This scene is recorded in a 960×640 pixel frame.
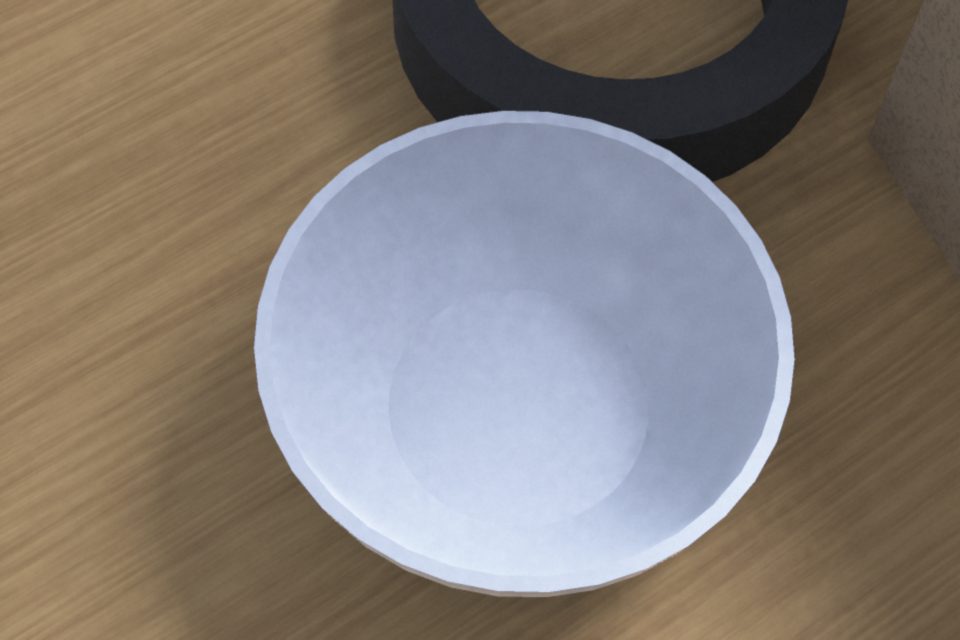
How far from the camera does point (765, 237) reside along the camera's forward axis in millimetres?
368

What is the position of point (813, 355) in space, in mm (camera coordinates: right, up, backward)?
(74, -8, -354)

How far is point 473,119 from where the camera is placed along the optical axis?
33.7cm

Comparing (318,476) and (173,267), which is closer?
(318,476)

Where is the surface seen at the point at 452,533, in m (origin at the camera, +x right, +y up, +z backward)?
(-0.006, -0.043, -0.324)

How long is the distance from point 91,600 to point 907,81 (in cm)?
20.7

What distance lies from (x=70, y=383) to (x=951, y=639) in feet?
0.64

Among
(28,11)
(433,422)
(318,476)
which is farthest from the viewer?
(28,11)

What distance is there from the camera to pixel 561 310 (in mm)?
354

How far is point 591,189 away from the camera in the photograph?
34.6 centimetres

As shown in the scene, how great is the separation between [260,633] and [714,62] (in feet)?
0.53

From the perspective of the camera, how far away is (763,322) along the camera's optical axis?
1.054ft

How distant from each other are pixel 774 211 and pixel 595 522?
0.301 feet

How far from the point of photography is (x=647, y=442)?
338mm

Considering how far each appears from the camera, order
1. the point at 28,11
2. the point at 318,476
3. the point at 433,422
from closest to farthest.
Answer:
the point at 318,476 → the point at 433,422 → the point at 28,11

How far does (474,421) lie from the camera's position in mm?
341

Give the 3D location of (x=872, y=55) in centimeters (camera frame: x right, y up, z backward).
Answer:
(9.7, 6.5, -39.2)

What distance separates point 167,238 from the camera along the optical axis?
0.37 metres

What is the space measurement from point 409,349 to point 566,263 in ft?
0.13

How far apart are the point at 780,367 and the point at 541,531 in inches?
2.36

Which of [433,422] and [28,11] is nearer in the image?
[433,422]

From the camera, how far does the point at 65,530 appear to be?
1.091 ft

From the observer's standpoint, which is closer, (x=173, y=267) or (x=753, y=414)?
(x=753, y=414)
